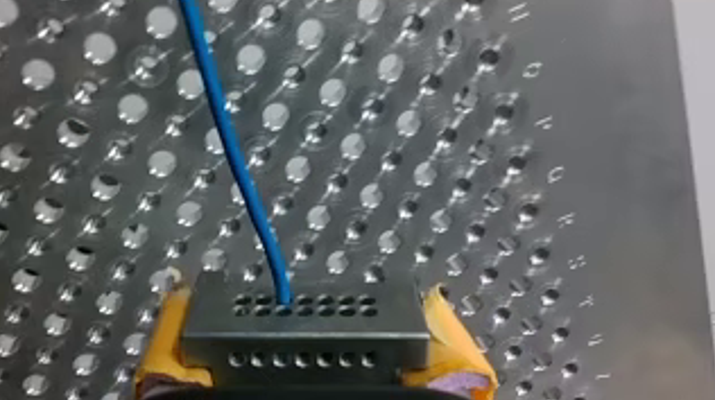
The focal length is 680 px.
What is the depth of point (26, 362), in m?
0.25
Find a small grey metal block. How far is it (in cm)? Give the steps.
Pixel: (345, 337)
Edges: (184, 327), (426, 327)
Apparent span = 426 - 184 = 242 px
Real span ≈ 4.0 cm
Depth = focal length × real span / apparent span = 680 × 4.0 / 242 = 11.2 cm
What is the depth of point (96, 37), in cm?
20.0
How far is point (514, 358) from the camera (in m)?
0.28
